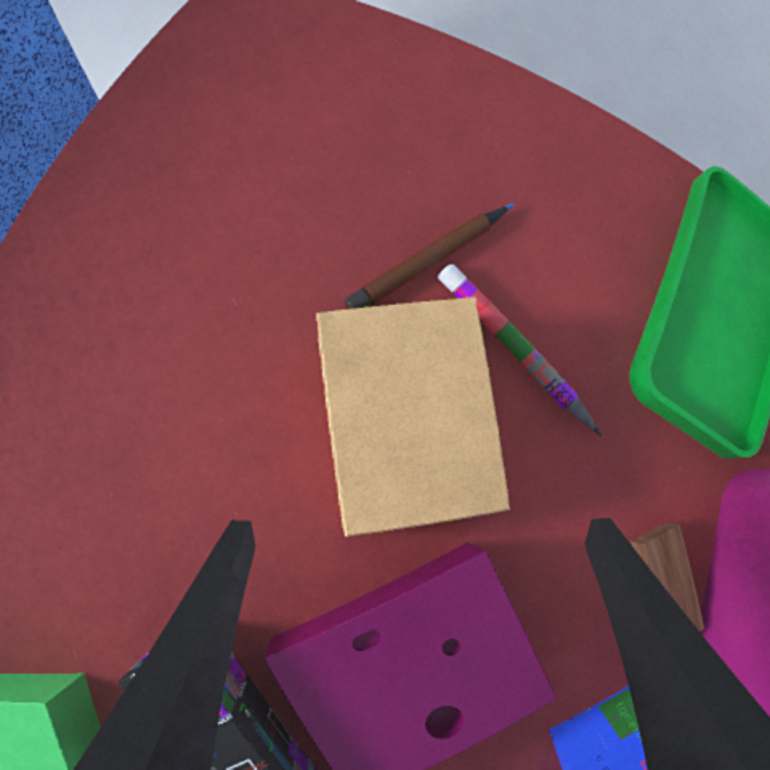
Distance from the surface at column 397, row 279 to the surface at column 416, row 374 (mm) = 60 millimetres
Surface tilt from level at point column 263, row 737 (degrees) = 90°
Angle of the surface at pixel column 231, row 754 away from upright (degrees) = 90°
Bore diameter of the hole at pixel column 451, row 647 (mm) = 8 millimetres
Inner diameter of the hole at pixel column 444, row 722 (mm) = 17 millimetres
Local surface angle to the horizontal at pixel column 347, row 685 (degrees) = 0°
